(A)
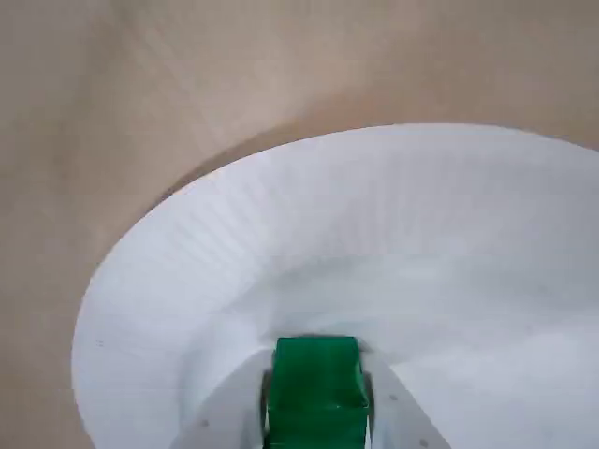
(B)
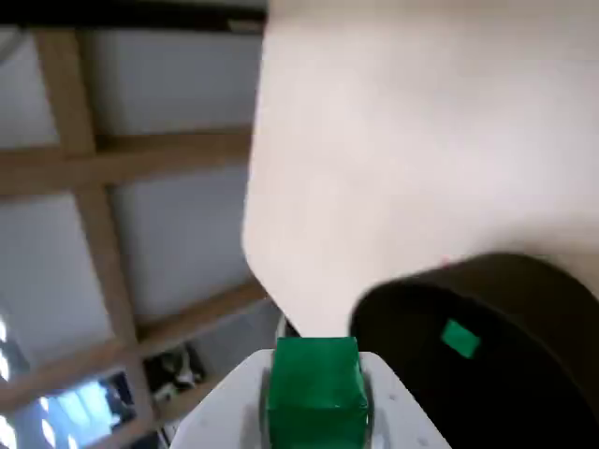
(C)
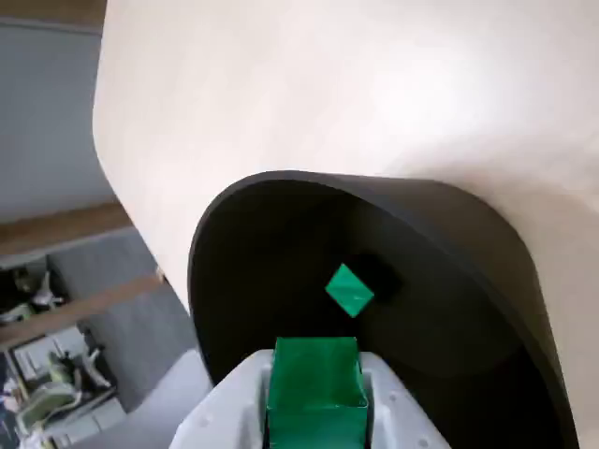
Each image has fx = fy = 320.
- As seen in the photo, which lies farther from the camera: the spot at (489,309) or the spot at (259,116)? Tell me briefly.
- That would be the spot at (259,116).
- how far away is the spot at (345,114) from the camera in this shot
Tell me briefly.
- Looks like 18.3 cm.
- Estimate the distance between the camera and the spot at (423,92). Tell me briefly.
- That's 15.6 cm.
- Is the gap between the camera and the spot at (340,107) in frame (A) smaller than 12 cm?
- Yes
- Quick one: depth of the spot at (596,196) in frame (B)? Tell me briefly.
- Roughly 16.0 cm from the viewpoint.
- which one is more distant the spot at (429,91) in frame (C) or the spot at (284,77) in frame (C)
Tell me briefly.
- The spot at (284,77) in frame (C) is further.
